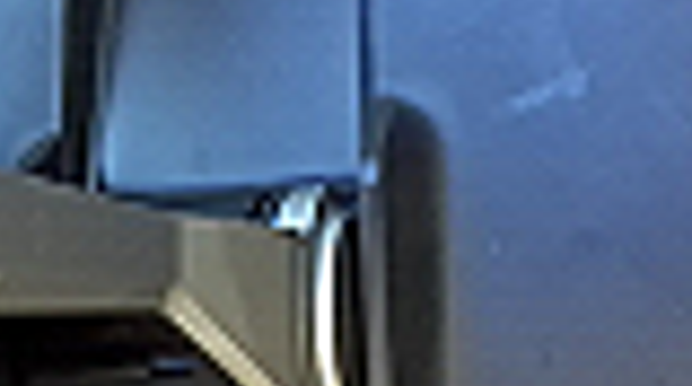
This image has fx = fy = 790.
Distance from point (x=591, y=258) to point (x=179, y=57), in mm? 270 mm
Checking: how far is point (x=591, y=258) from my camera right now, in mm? 375 mm
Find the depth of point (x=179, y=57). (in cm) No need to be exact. 49 cm
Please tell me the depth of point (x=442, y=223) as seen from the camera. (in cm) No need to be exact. 39 cm
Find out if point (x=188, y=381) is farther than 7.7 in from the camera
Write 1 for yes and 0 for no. 1
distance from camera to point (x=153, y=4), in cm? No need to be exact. 51 cm
